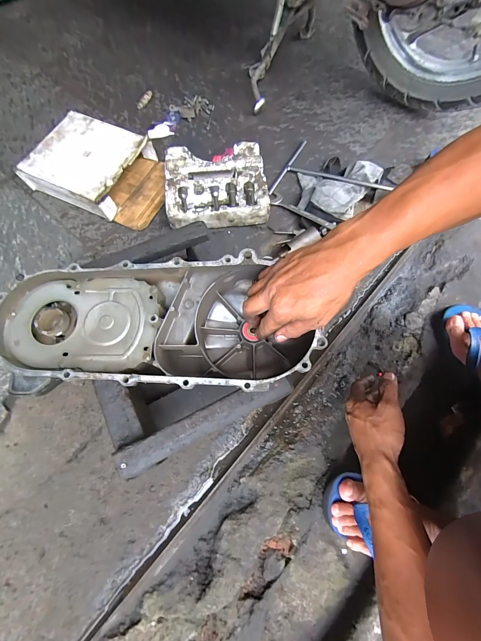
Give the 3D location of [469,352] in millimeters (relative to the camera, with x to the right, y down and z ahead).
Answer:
(423, 59, 509)

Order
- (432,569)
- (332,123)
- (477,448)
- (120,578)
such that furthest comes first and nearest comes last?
(332,123) → (477,448) → (120,578) → (432,569)

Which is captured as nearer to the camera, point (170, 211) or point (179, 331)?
point (179, 331)

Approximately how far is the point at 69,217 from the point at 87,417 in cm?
44.4

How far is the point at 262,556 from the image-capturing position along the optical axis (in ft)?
1.594

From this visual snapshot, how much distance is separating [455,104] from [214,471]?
3.080 ft

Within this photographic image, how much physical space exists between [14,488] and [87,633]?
0.764 feet

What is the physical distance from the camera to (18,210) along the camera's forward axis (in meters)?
0.629

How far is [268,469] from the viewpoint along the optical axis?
1.553 ft

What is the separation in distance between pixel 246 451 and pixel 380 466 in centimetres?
22.8

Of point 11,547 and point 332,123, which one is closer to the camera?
point 11,547

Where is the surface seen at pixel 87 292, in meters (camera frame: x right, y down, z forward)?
(-0.205, -0.037, 0.368)

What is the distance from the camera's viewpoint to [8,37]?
864 millimetres

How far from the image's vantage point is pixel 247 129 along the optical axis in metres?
0.726

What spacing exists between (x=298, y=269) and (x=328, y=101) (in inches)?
28.68

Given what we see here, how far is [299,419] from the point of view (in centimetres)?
50.4

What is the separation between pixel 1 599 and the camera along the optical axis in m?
0.399

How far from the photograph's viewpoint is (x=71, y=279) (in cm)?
37.4

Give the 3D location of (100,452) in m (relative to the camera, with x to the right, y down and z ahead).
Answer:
(-0.237, 0.224, 0.467)

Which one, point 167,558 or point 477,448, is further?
point 477,448

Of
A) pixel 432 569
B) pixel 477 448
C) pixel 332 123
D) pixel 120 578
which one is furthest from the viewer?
pixel 332 123

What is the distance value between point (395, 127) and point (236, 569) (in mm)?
1012

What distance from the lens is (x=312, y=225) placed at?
1.902 feet
